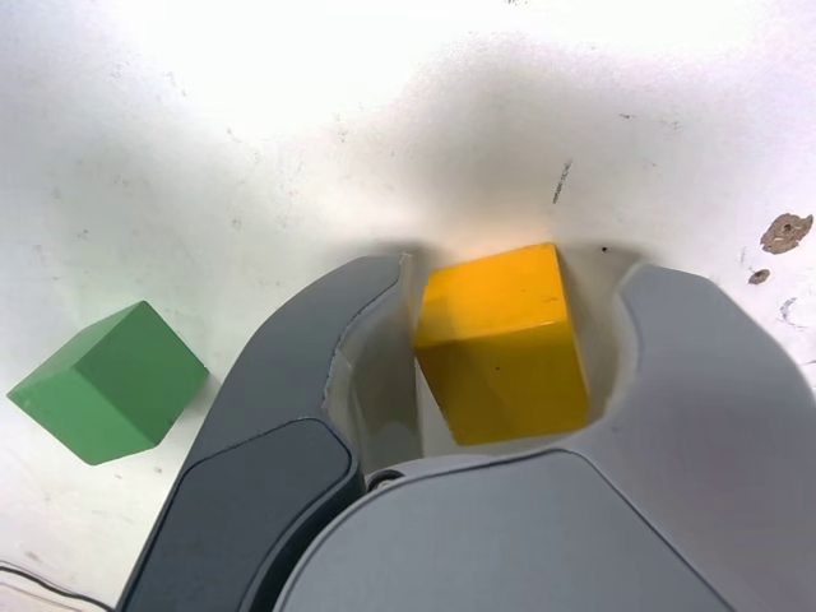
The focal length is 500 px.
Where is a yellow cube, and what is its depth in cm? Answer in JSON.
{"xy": [502, 344], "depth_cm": 12.0}
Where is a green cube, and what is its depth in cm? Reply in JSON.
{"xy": [111, 381], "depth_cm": 16.7}
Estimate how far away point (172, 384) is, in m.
0.190
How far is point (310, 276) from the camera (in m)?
0.172
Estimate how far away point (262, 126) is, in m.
0.146
